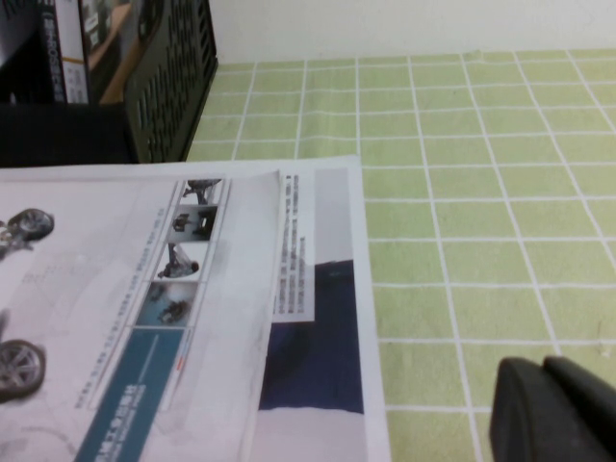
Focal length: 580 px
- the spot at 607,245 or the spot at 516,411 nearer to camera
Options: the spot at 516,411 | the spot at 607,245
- the spot at 516,411
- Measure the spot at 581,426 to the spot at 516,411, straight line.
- 1.5 cm
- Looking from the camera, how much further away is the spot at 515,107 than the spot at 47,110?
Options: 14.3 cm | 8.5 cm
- 14.3 cm
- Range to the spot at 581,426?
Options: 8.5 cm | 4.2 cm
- 8.5 cm
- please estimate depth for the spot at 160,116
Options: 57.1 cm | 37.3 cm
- 37.3 cm
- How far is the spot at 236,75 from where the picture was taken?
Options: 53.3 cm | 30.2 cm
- 53.3 cm
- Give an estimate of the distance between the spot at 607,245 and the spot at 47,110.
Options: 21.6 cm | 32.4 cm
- 32.4 cm
